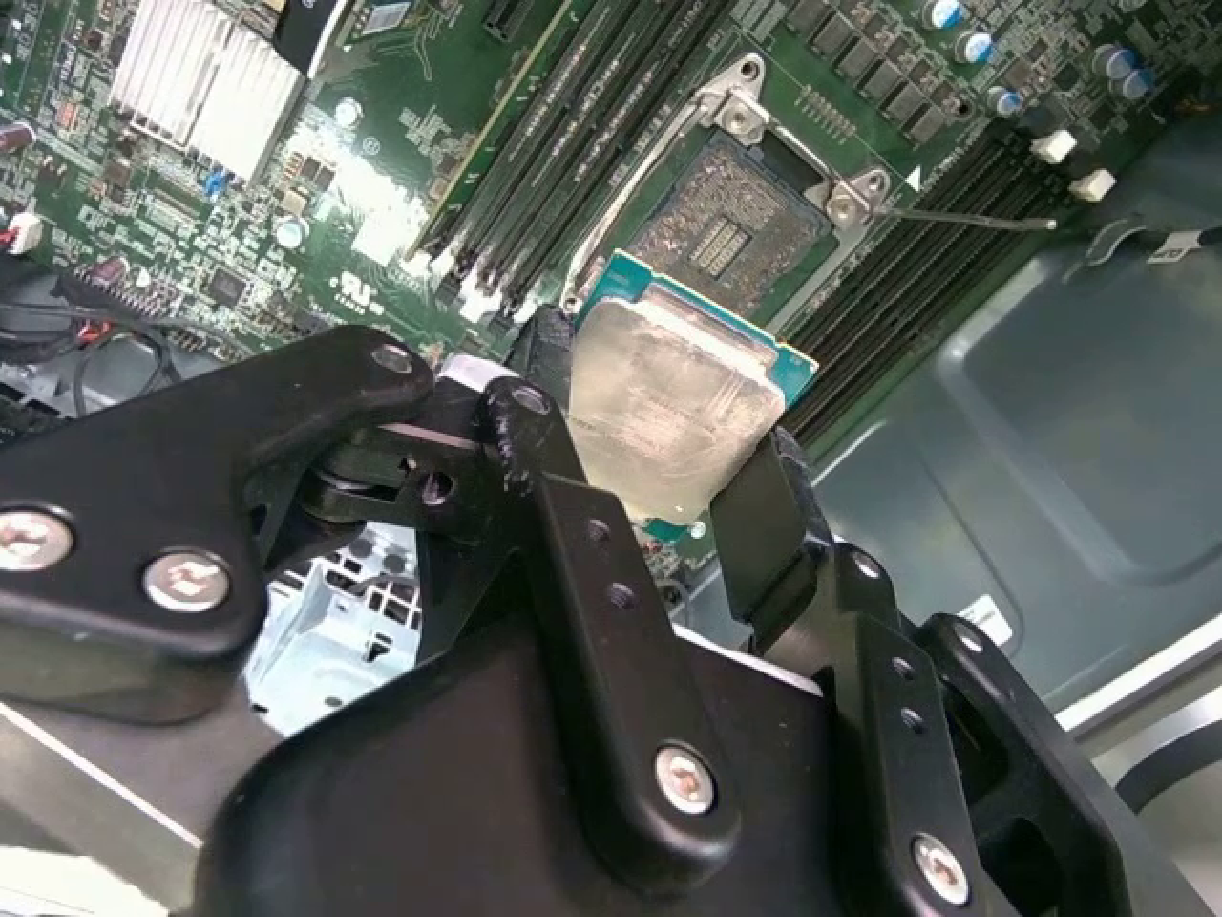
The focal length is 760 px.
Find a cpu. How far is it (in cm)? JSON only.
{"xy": [673, 405], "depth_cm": 14.5}
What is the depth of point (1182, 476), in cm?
18.4
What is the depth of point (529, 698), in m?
0.070
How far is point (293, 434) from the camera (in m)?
0.083
